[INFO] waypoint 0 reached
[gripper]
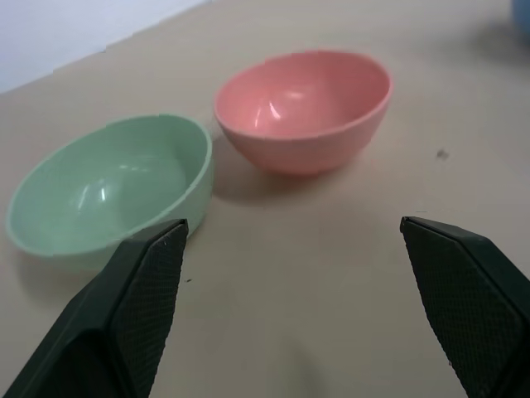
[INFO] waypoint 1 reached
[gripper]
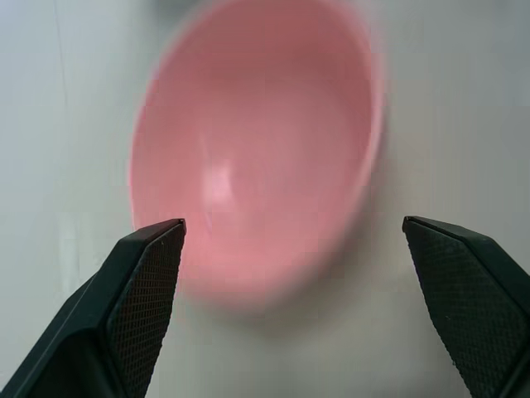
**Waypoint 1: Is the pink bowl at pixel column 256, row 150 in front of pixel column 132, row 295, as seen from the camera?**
No

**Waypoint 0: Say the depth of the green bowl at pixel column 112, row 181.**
260 millimeters or so.

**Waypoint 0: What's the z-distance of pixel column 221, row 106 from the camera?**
244 millimeters, roughly.

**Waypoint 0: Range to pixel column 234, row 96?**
I'd say 259 millimeters.

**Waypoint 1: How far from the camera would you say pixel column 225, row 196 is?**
About 200 millimeters from the camera.

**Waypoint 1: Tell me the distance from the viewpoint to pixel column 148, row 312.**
The camera is 71 millimeters from pixel column 148, row 312.

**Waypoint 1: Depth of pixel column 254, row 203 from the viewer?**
Pixel column 254, row 203 sits about 189 millimeters away.

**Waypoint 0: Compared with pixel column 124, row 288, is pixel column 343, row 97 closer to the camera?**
No

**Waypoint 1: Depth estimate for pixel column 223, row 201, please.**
It's roughly 200 millimeters from the lens.

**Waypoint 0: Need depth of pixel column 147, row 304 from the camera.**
About 70 millimeters.

